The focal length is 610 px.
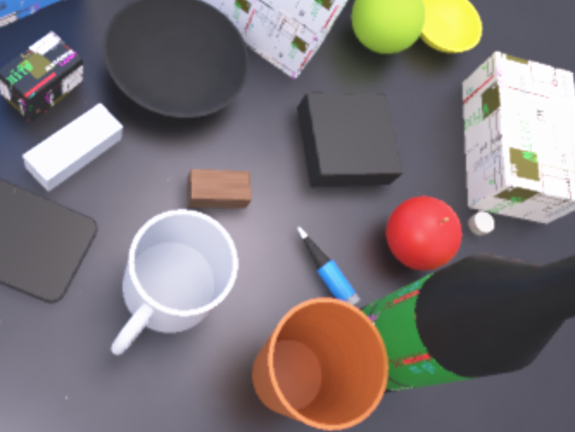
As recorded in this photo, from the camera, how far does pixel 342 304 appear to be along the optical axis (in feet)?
1.500

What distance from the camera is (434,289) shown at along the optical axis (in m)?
0.399

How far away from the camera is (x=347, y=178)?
58.8 centimetres

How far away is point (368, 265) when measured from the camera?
58.7 centimetres

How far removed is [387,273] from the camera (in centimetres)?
59.0

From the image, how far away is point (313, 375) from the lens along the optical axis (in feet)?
1.743

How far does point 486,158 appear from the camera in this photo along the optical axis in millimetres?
627

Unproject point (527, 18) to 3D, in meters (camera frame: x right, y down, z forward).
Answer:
(0.309, -0.254, 0.774)

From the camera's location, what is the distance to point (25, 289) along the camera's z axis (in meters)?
0.480

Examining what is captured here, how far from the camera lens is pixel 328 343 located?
1.679 feet
